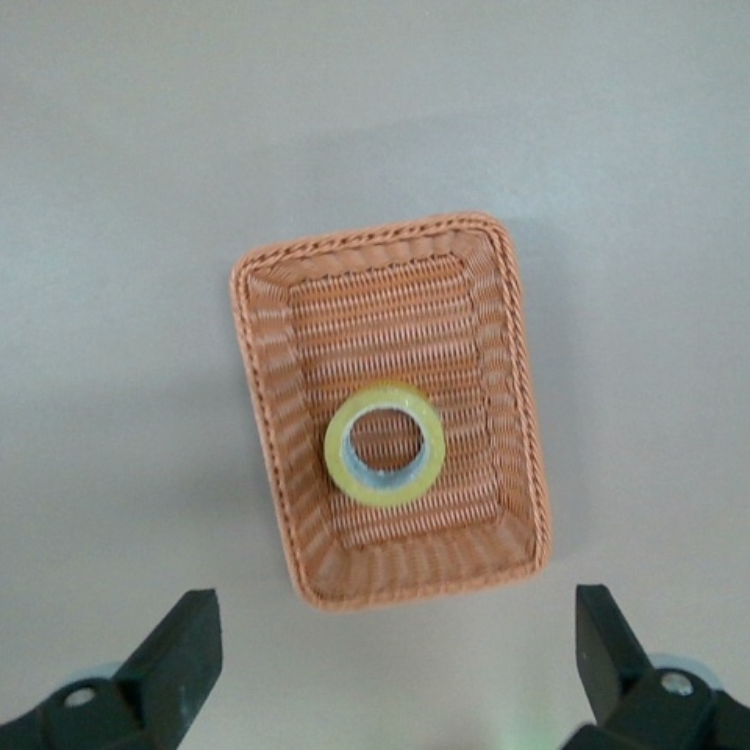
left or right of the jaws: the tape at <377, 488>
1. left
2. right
1
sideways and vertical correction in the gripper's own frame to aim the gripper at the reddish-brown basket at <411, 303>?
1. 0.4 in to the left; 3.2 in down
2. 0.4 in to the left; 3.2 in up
2
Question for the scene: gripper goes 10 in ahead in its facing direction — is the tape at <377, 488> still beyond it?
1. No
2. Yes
2
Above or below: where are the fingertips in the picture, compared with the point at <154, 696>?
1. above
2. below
1
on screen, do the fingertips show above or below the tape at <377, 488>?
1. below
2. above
1
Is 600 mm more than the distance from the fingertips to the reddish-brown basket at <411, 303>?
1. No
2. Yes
2
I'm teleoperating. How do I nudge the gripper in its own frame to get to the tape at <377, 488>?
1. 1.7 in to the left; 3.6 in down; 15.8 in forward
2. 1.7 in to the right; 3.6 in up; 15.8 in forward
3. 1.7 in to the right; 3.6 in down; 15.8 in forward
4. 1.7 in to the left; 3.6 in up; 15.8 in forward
1
